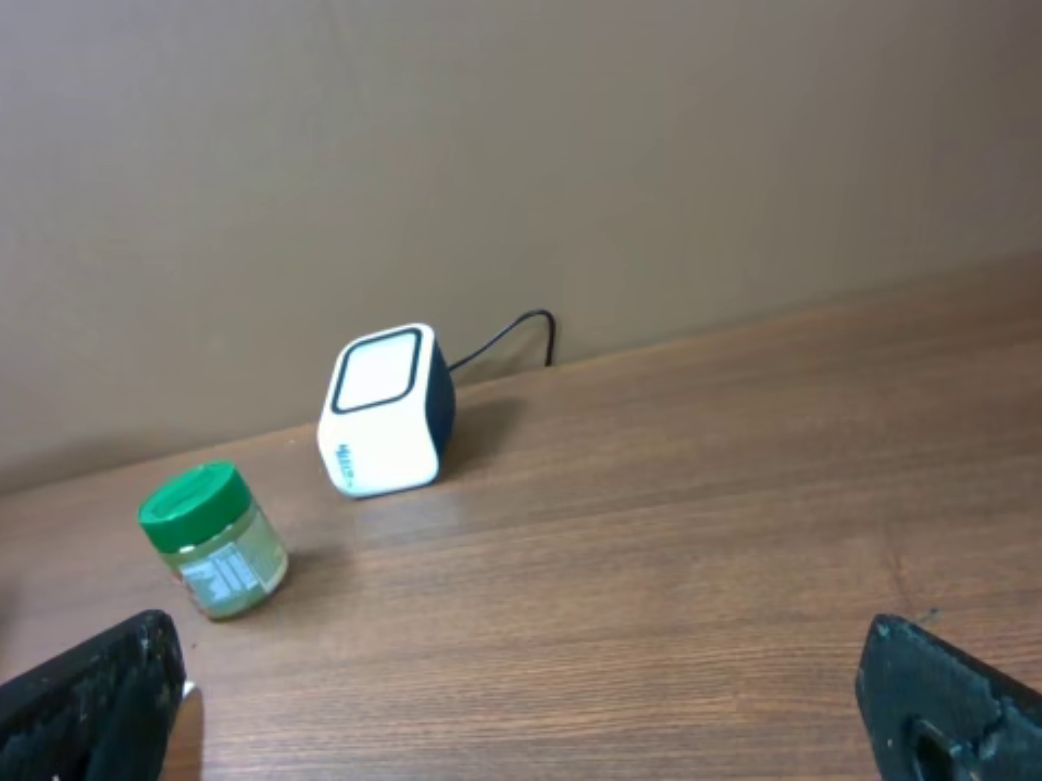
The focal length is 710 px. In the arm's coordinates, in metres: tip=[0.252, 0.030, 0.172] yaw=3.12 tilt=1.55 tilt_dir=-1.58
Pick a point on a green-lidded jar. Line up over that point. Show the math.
Green-lidded jar: pixel (207, 528)
Going straight down, the gripper lands: below the picture
Gap right in the picture ~ -0.243 m
Gap up in the picture ~ 0.276 m
Picture right, in the arm's axes = (cos(yaw), sin(yaw)) = (cos(3.12), sin(3.12)) = (-1.000, 0.022)
Picture up, in the arm's axes = (-sin(yaw), cos(yaw)) = (-0.022, -1.000)
Move = gap right * picture right + gap up * picture up = -0.243 * (-1.000, 0.022) + 0.276 * (-0.022, -1.000) = (0.237, -0.281) m
New position = tip + move = (0.252, 0.030) + (0.237, -0.281) = (0.489, -0.251) m
Distance to move = sqrt(0.237**2 + (-0.281)**2) = 0.368 m
Lined up to begin with (within 0.02 m)? 0.368 >= 0.02, so no
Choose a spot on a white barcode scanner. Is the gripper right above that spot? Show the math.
White barcode scanner: pixel (389, 400)
Going straight down, the gripper lands: below the picture
Gap right in the picture ~ -0.147 m
Gap up in the picture ~ 0.396 m
Picture right, in the arm's axes = (cos(yaw), sin(yaw)) = (cos(3.12), sin(3.12)) = (-1.000, 0.022)
Picture up, in the arm's axes = (-sin(yaw), cos(yaw)) = (-0.022, -1.000)
Move = gap right * picture right + gap up * picture up = -0.147 * (-1.000, 0.022) + 0.396 * (-0.022, -1.000) = (0.138, -0.399) m
New position = tip + move = (0.252, 0.030) + (0.138, -0.399) = (0.390, -0.369) m
Distance to move = sqrt(0.138**2 + (-0.399)**2) = 0.422 m
Lined up (within 0.02 m)? 0.422 >= 0.02, so no
